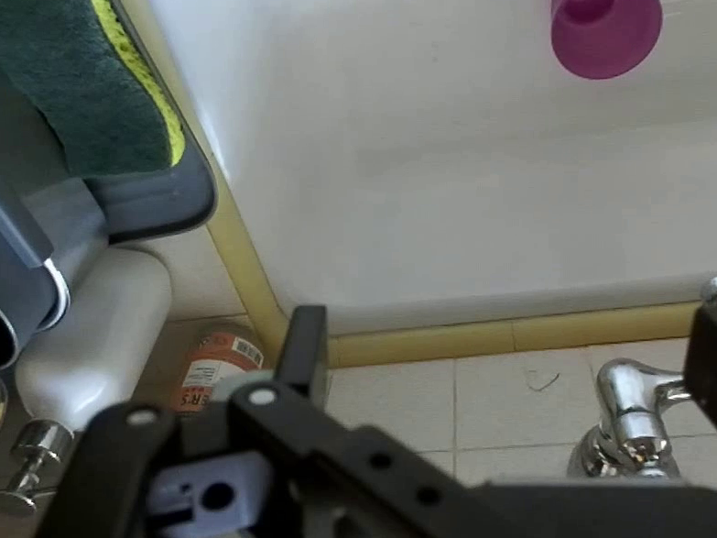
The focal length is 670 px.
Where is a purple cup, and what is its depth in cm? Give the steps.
Position in the image: (606, 5)
Edges: (552, 17), (662, 20)
Apparent size = sqrt((662 - 552)**2 + (20 - 17)**2) = 110 px
True size ~ 7.7 cm
Depth = focal length * true size / apparent size = 670 * 7.7 / 110 = 46.9 cm
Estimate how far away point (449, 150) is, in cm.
62.6
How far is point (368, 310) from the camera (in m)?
0.581
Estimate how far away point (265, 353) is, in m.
0.583
